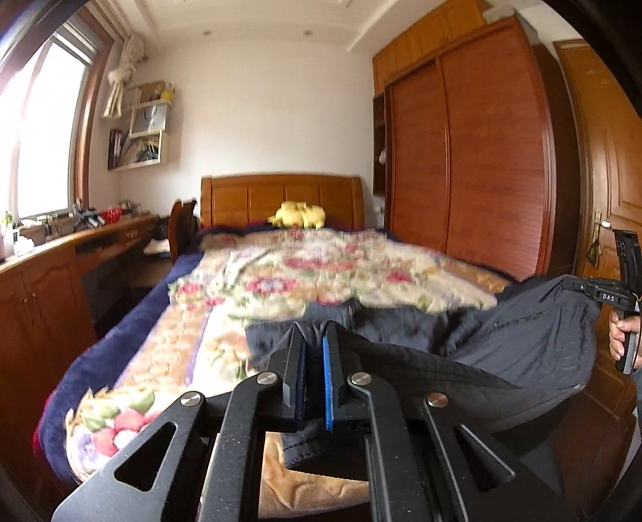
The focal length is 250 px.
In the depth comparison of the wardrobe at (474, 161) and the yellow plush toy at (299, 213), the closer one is the wardrobe.
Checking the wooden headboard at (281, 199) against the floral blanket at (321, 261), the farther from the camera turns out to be the wooden headboard.
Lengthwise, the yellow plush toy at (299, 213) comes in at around 40 centimeters.
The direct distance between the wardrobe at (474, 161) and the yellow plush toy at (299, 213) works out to 130 centimeters.
